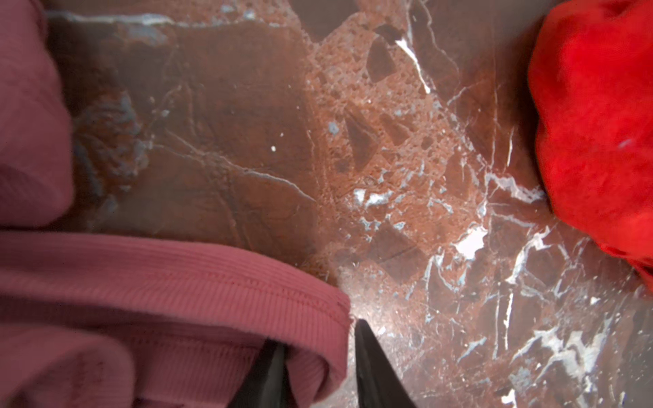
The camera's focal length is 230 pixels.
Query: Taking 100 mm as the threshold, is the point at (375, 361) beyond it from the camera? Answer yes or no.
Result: No.
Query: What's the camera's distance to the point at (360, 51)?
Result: Somewhere near 101 mm.
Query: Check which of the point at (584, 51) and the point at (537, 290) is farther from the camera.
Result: The farther one is the point at (537, 290).
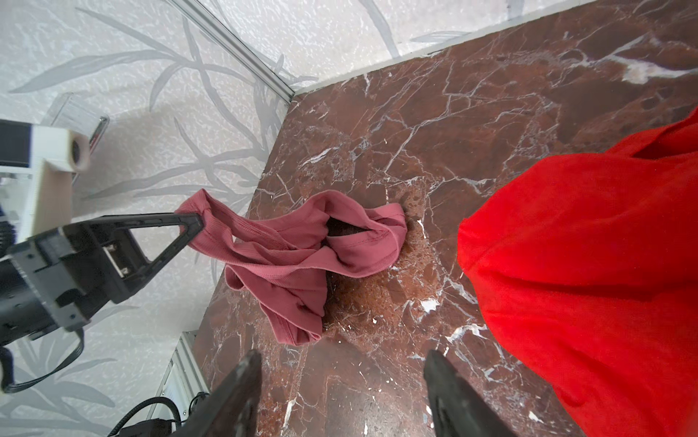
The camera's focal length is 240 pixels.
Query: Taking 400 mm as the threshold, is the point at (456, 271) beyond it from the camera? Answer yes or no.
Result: No.
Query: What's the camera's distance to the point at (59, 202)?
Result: Somewhere near 195 mm.
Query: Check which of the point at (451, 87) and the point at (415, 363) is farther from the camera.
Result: The farther one is the point at (451, 87).
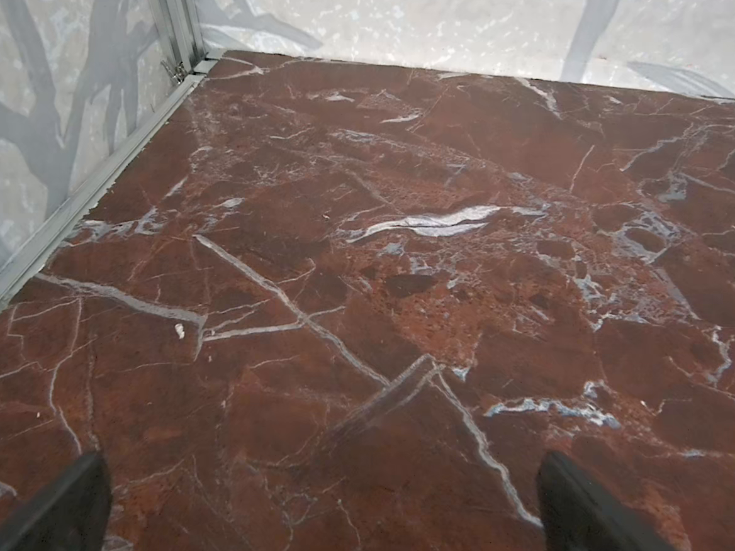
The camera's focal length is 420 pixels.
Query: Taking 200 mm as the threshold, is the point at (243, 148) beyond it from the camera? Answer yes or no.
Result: Yes.
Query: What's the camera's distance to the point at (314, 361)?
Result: Somewhere near 204 mm.
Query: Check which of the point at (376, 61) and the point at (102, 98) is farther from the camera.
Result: The farther one is the point at (376, 61).
